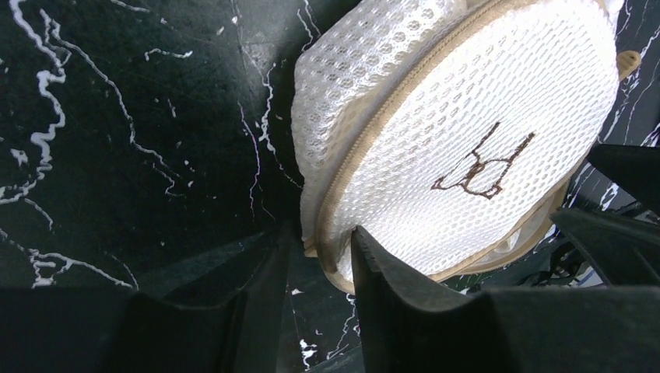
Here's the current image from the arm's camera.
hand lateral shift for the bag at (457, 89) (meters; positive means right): 0.05
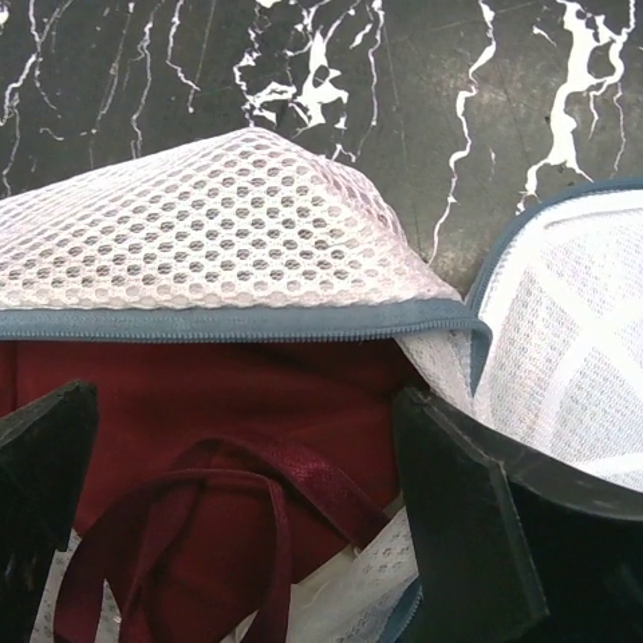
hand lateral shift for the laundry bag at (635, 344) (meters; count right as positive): 0.14
